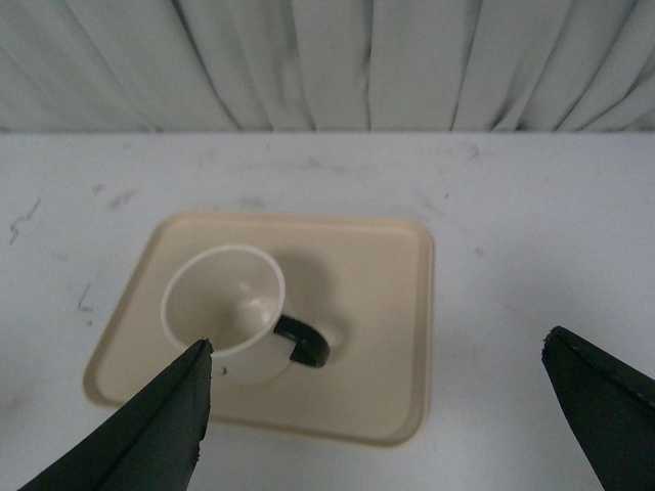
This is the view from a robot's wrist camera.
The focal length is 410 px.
Question: In this picture, how far from the camera is the point at x=142, y=155? Use a full sentence.
Answer: The point at x=142, y=155 has a depth from the camera of 56.5 centimetres.

Question: Of the point at x=188, y=118 and the point at x=486, y=456, which one is farther from the camera? Use a full sentence.
Answer: Ranking the point at x=486, y=456 and the point at x=188, y=118 by depth, the farther comes out as the point at x=188, y=118.

Question: From this vantage point, how far off is the point at x=361, y=86? Use a full sentence.
Answer: The point at x=361, y=86 has a depth from the camera of 45.6 centimetres.

Question: Estimate how far from the lens the point at x=441, y=346 is. Use a full sentence.
Answer: In this image, the depth of the point at x=441, y=346 is roughly 35.6 centimetres.

Question: What's the depth of the point at x=234, y=313 in this frame? Use a full sentence.
Answer: The depth of the point at x=234, y=313 is 38.0 centimetres.

Question: Can you tell how far the point at x=266, y=248 is from the camera? Use a full sentence.
Answer: The z-distance from the camera to the point at x=266, y=248 is 43.8 centimetres.

